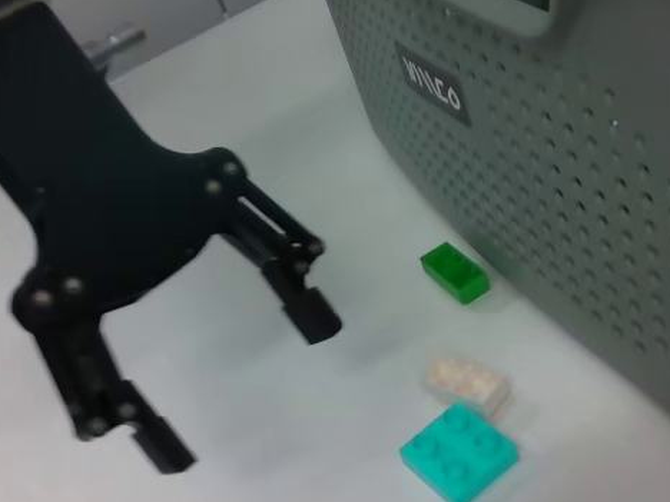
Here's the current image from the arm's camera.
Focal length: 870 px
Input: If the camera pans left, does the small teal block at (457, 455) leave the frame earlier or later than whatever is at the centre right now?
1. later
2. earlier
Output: 2
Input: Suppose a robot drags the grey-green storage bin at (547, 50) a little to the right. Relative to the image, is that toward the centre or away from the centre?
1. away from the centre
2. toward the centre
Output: 1
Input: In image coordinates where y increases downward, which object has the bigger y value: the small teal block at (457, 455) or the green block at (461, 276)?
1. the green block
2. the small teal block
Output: 2
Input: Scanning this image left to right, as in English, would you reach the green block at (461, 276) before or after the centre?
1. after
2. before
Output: 1
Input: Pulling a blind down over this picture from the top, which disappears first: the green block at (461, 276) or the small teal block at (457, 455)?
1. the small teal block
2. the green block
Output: 2
